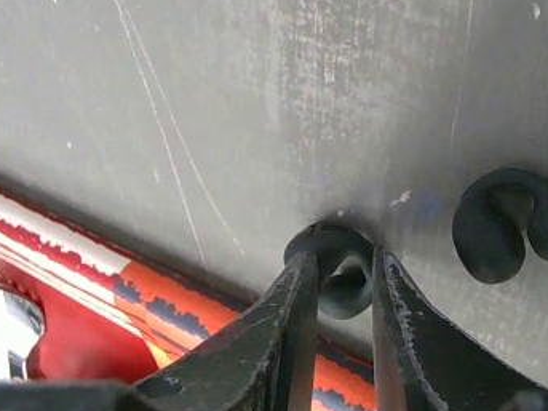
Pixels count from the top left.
Guess how far the small black curled earbud seen at [329, 240] is from the lens.
Answer: ~0.155 meters
Do you think pixel [221, 232] or pixel [480, 127] is closer to the camera?
Answer: pixel [480, 127]
Depth comparison between pixel [302, 128] and pixel [96, 115]: which is farther?
Answer: pixel [96, 115]
